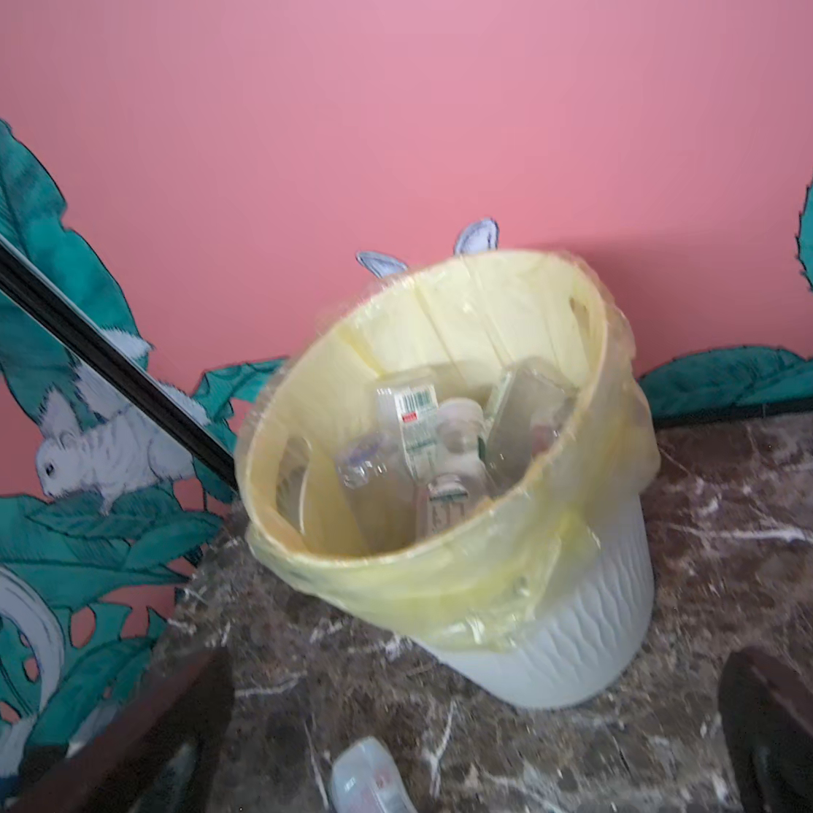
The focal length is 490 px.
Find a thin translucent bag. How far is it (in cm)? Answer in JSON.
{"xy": [480, 312], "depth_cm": 43.6}
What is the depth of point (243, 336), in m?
0.675
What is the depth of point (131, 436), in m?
0.753
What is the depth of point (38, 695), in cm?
60.6
